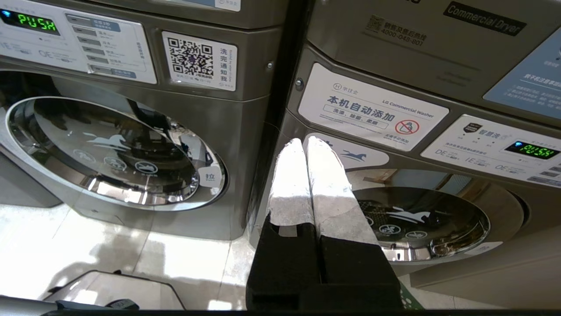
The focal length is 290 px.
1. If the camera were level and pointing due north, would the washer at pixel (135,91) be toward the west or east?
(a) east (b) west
b
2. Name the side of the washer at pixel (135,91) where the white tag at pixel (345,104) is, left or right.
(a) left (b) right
b
